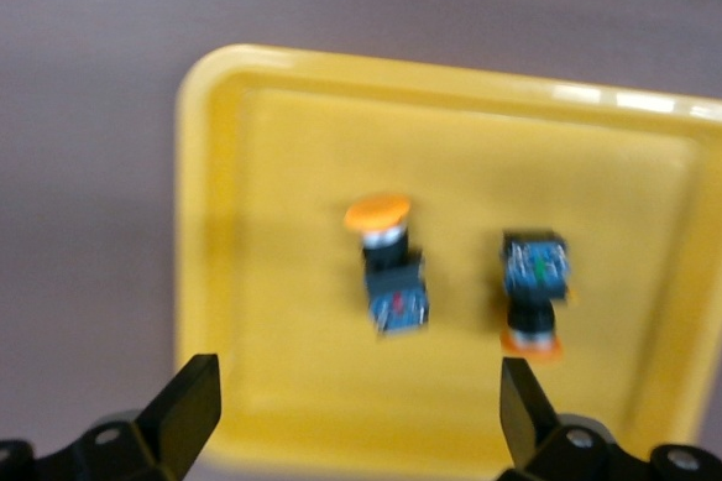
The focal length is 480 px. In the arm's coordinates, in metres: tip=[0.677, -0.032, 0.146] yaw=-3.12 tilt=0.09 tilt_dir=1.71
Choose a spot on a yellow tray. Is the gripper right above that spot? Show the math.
Yellow tray: pixel (653, 182)
Where the gripper would land: (373, 250)
Offset right in the picture ≈ 0.177 m
Offset up in the picture ≈ 0.034 m
Picture right, in the arm's axes = (cos(yaw), sin(yaw)) = (cos(-3.12), sin(-3.12)) = (-1.000, -0.022)
Picture up, in the arm's axes = (-sin(yaw), cos(yaw)) = (0.022, -1.000)
Move = offset right × picture right + offset up × picture up = 0.177 × (-1.000, -0.022) + 0.034 × (0.022, -1.000) = (-0.176, -0.038) m
Goal = tip + move = (0.677, -0.032) + (-0.176, -0.038) = (0.501, -0.070) m
Distance to move = √((-0.176)² + (-0.038)²) = 0.180 m
Lined up (within 0.02 m)? 0.180 ≥ 0.02, so no
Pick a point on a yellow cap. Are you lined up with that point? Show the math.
Yellow cap: pixel (375, 213)
Where the gripper would land: (373, 250)
Offset right in the picture ≈ 0.001 m
Offset up in the picture ≈ 0.023 m
Picture right, in the arm's axes = (cos(yaw), sin(yaw)) = (cos(-3.12), sin(-3.12)) = (-1.000, -0.022)
Picture up, in the arm's axes = (-sin(yaw), cos(yaw)) = (0.022, -1.000)
Move = offset right × picture right + offset up × picture up = 0.001 × (-1.000, -0.022) + 0.023 × (0.022, -1.000) = (0.000, -0.023) m
Goal = tip + move = (0.677, -0.032) + (0.000, -0.023) = (0.677, -0.055) m
Distance to move = √(0.000² + (-0.023)²) = 0.023 m
Lined up (within 0.02 m)? 0.023 ≥ 0.02, so no
